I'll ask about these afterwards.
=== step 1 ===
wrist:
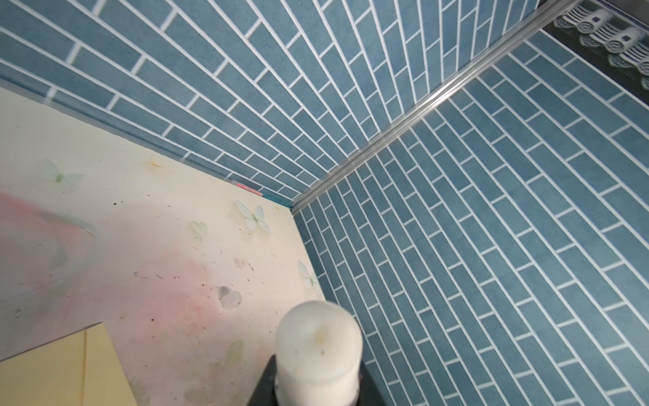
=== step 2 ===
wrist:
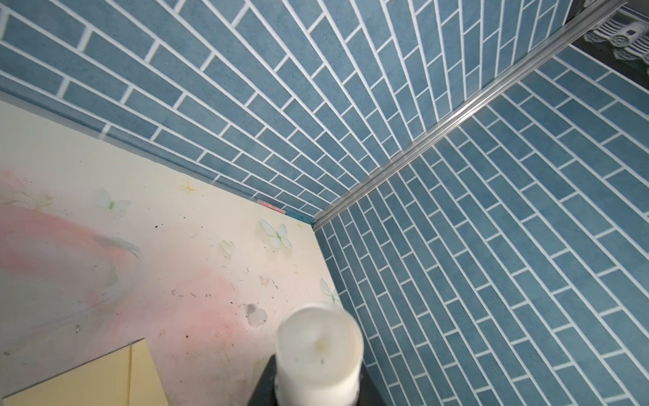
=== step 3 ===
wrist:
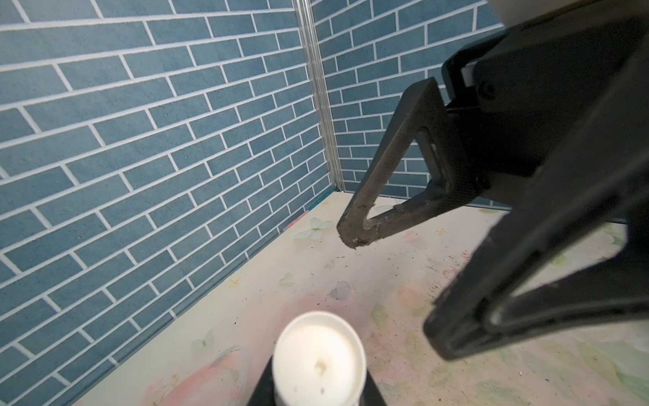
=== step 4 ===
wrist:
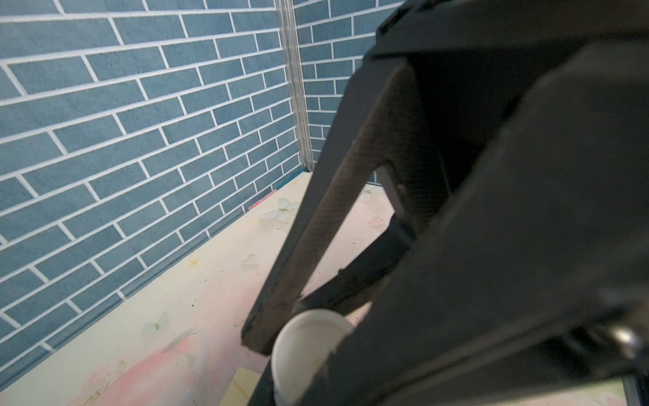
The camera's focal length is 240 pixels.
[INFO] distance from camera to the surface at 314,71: 0.730 m
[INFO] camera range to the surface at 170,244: 0.542 m
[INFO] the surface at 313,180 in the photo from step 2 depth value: 0.732 m
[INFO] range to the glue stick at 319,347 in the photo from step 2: 0.061 m
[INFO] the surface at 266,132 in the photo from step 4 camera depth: 0.718 m
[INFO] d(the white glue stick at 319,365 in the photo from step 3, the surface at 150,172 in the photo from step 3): 0.546 m
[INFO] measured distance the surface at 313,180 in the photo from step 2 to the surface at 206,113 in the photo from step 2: 0.347 m
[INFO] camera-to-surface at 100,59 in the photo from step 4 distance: 0.399 m
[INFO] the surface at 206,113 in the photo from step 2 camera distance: 0.457 m
